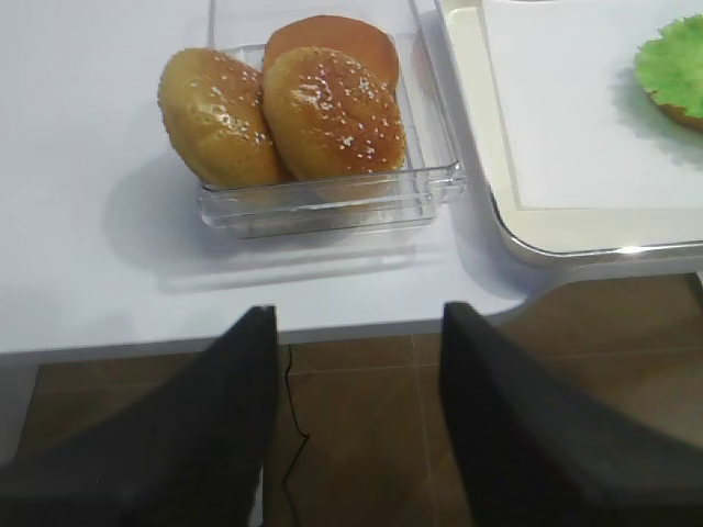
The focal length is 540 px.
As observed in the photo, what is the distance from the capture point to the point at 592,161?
1.133 ft

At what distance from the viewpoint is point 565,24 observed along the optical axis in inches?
16.89

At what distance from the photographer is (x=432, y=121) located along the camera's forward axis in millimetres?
361

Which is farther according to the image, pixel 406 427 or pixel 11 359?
pixel 406 427

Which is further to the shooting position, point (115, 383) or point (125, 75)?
point (115, 383)

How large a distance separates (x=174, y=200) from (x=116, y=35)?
18.3 cm

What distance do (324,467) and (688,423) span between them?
2.261 ft

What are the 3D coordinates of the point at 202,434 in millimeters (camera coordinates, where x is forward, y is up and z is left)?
(68, -24, 19)

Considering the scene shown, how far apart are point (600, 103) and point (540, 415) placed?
35.8 cm

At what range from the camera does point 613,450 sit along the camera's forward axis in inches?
2.43

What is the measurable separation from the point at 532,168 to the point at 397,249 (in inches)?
4.26

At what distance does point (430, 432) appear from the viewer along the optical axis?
3.348ft

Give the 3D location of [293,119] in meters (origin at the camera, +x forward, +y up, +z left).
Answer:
(0.266, 0.059, 0.029)

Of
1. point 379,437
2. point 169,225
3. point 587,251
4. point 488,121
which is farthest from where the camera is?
point 379,437

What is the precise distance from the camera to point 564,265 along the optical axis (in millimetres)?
280

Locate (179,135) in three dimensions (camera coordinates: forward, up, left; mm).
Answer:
(263, 50, 84)

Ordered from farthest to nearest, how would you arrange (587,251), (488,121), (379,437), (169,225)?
(379,437), (488,121), (169,225), (587,251)

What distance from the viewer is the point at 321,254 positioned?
305 millimetres

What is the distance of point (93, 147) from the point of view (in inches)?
14.09

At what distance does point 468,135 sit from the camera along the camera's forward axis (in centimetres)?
34.0

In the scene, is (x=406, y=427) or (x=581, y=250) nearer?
(x=581, y=250)

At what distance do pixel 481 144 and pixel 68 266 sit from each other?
0.259 m

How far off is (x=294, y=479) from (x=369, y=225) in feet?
2.635
